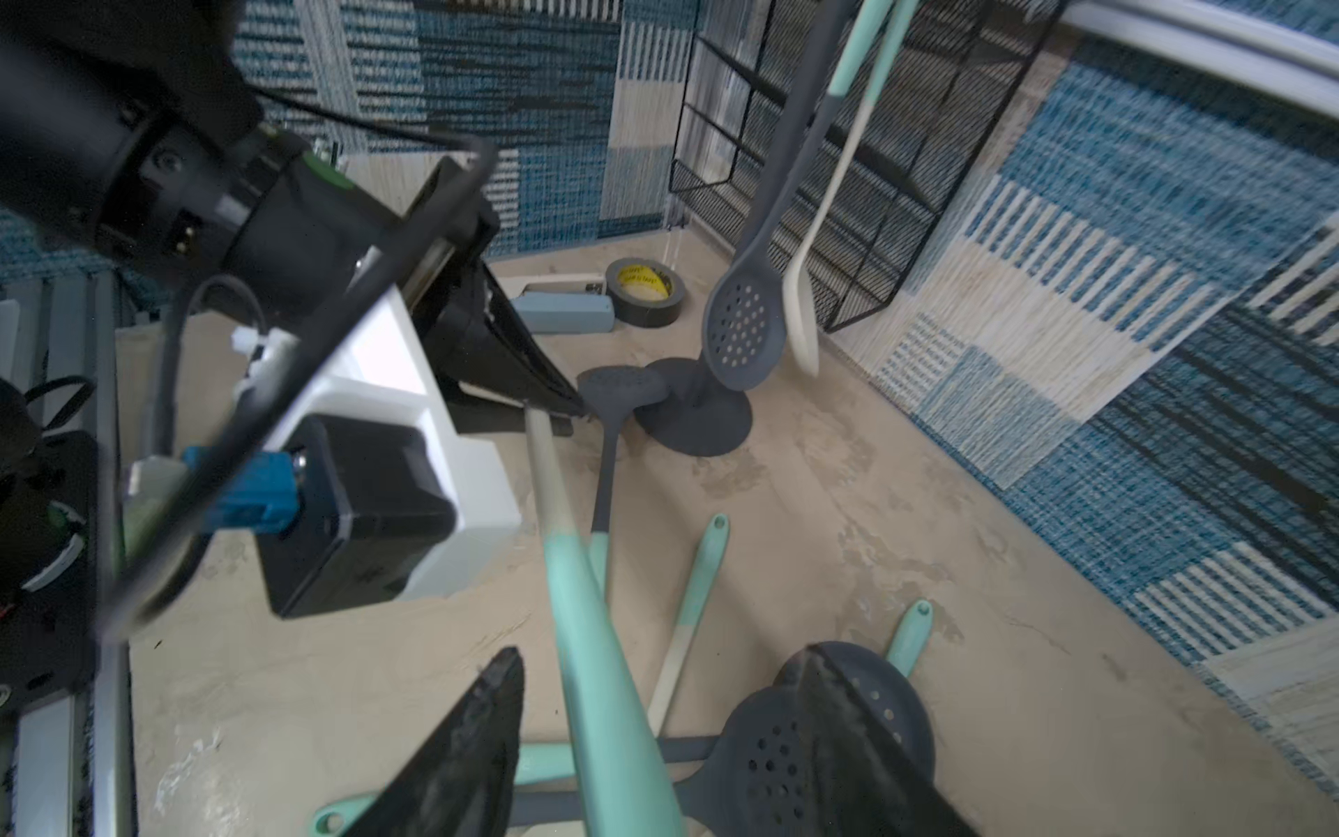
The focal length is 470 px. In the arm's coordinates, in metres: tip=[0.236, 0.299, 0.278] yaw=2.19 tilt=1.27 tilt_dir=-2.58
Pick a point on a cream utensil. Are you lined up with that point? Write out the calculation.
Cream utensil: at (800, 334)
Spot straight below the gripper: (649, 710)
Error right in the picture ≈ 0.139 m
Error up in the picture ≈ 0.302 m
Picture right, in the arm's axes = (cos(yaw), sin(yaw)) = (cos(2.19), sin(2.19)) = (-0.580, 0.814)
Picture up, in the arm's axes = (-sin(yaw), cos(yaw)) = (-0.814, -0.580)
Move = error right * picture right + error up * picture up = 0.139 * (-0.580, 0.814) + 0.302 * (-0.814, -0.580) = (-0.326, -0.062) m
Goal = tip + move = (0.236, 0.299) + (-0.326, -0.062) = (-0.090, 0.237) m
Distance to move = sqrt((-0.326)^2 + (-0.062)^2) = 0.332 m
Lined up (within 0.02 m)? 0.332 >= 0.02, so no
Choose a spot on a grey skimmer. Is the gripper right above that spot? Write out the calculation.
Grey skimmer: at (743, 334)
Spot straight below the gripper: (649, 710)
Error right in the picture ≈ 0.098 m
Error up in the picture ≈ 0.320 m
Picture right, in the arm's axes = (cos(yaw), sin(yaw)) = (cos(2.19), sin(2.19)) = (-0.580, 0.814)
Picture up, in the arm's axes = (-sin(yaw), cos(yaw)) = (-0.814, -0.580)
Move = error right * picture right + error up * picture up = 0.098 * (-0.580, 0.814) + 0.320 * (-0.814, -0.580) = (-0.317, -0.106) m
Goal = tip + move = (0.236, 0.299) + (-0.317, -0.106) = (-0.081, 0.193) m
Distance to move = sqrt((-0.317)^2 + (-0.106)^2) = 0.334 m
Lined up (within 0.02 m)? 0.334 >= 0.02, so no
